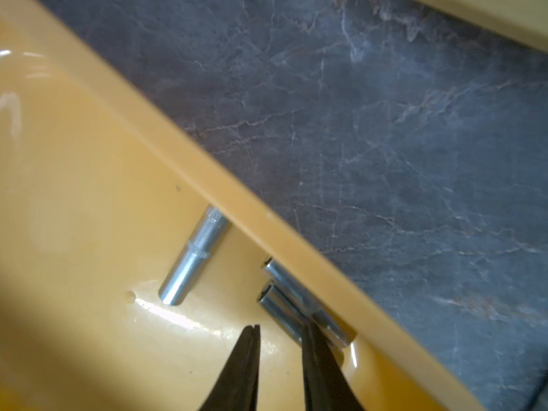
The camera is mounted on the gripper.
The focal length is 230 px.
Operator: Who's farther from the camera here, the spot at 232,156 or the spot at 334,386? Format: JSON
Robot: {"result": "spot at 232,156"}
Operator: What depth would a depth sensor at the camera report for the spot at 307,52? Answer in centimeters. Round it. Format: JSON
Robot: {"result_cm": 10}
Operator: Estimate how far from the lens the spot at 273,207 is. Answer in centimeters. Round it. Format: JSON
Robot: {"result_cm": 11}
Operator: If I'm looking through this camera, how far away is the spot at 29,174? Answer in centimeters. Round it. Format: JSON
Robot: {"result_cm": 11}
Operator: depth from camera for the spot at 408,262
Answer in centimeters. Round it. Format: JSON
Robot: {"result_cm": 11}
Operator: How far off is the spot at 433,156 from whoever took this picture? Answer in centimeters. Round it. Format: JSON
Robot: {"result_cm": 10}
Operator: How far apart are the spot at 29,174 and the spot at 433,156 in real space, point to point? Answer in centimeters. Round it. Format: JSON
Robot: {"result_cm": 18}
